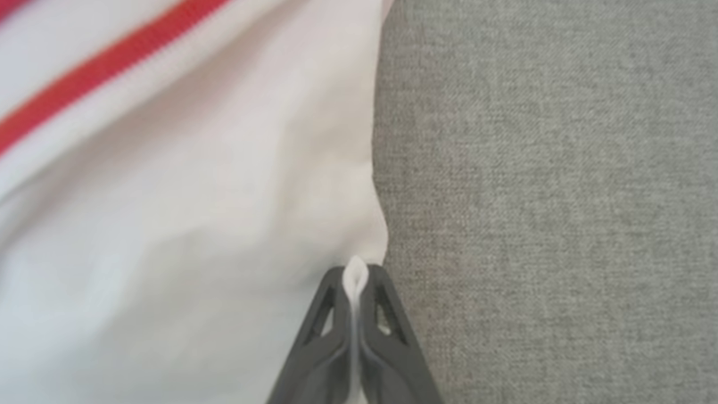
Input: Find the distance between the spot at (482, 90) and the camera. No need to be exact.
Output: 5 inches
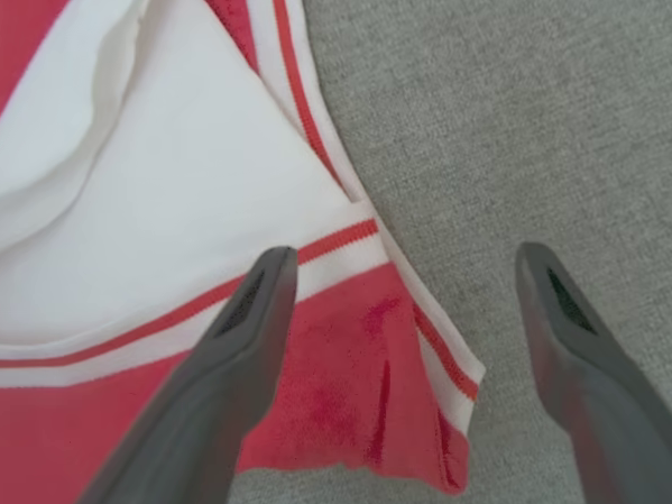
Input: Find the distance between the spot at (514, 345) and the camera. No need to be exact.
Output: 5 inches
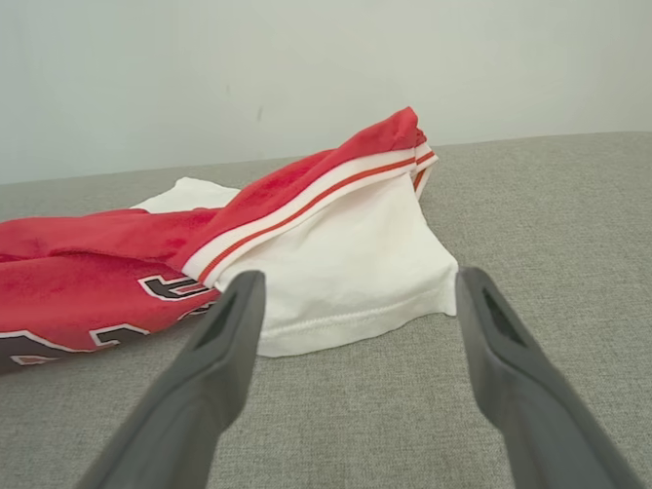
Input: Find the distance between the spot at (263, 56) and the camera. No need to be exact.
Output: 24 inches
